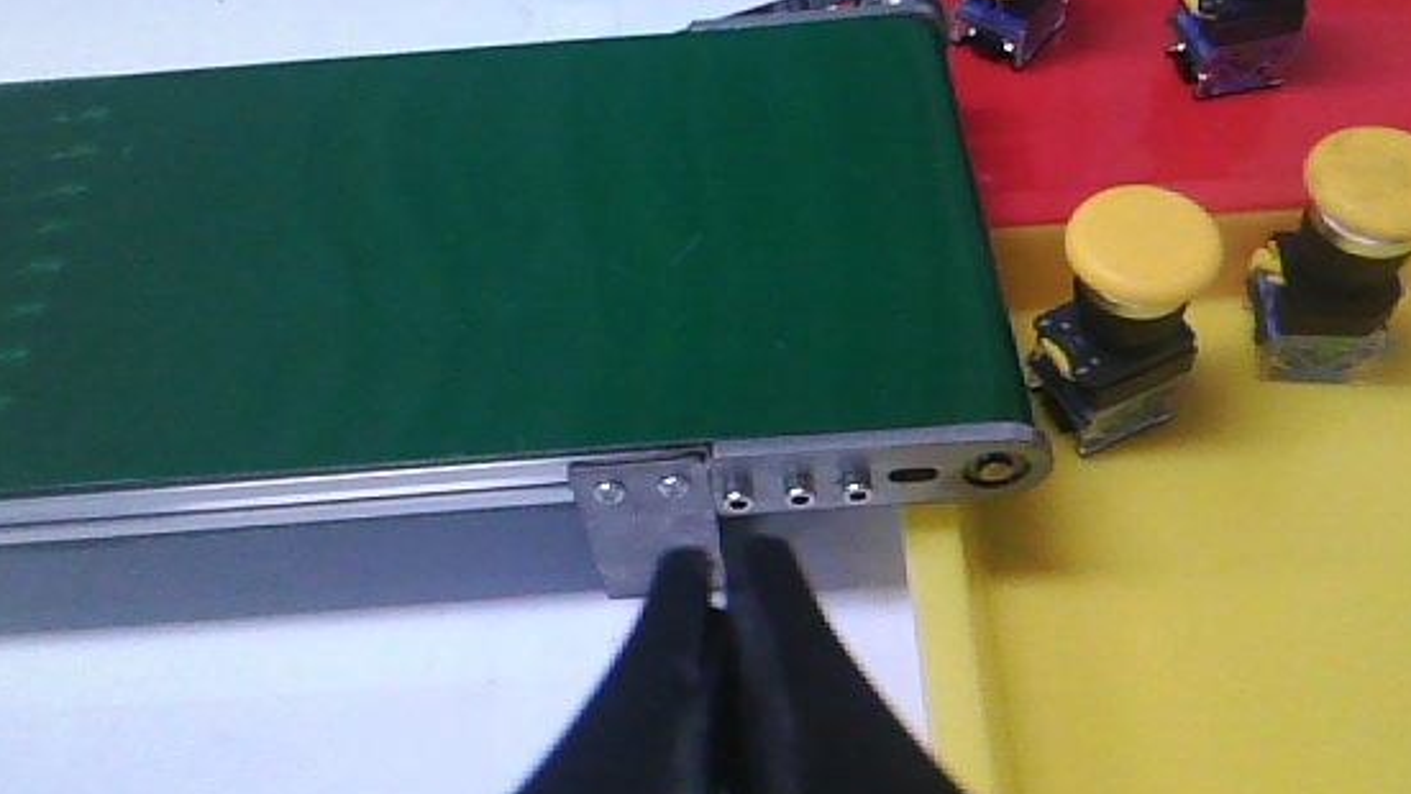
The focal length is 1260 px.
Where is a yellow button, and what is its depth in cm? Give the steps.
Pixel: (1140, 244)
Opposite edges: (1085, 201), (1199, 288)
Apparent size = √((1199 - 1085)² + (288 - 201)²) = 143 px
Real size ≈ 3.6 cm
Depth = focal length · real size / apparent size = 1260 · 3.6 / 143 = 31.7 cm
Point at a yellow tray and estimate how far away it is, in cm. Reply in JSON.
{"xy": [1235, 659], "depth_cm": 32.5}
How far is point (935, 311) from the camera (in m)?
0.315
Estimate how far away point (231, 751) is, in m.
0.331
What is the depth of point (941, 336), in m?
0.309
